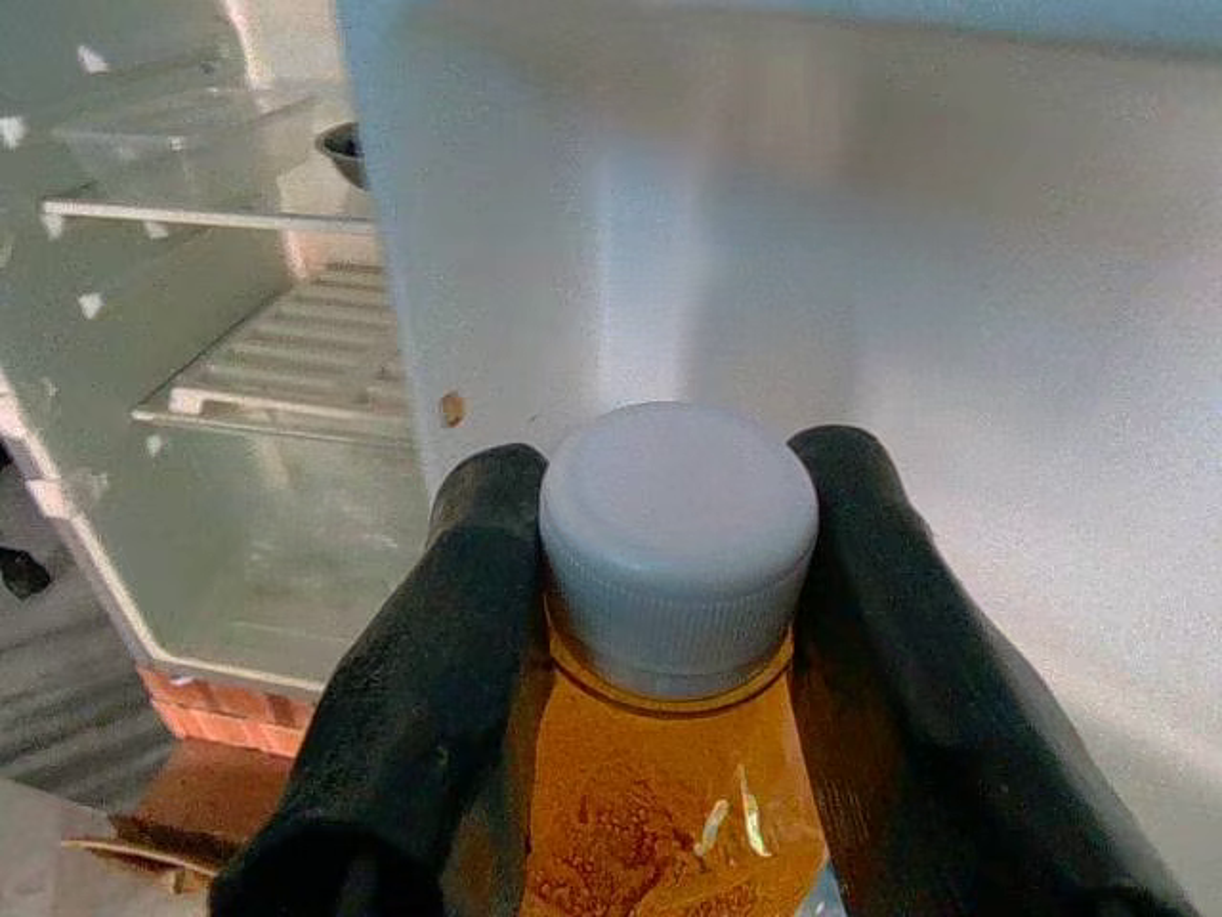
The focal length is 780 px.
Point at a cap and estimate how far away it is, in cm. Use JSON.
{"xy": [678, 535], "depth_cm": 7.1}
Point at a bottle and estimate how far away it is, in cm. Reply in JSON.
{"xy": [671, 801], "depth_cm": 9.0}
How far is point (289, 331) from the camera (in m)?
0.680
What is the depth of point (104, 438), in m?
0.609
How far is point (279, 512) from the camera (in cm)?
72.8
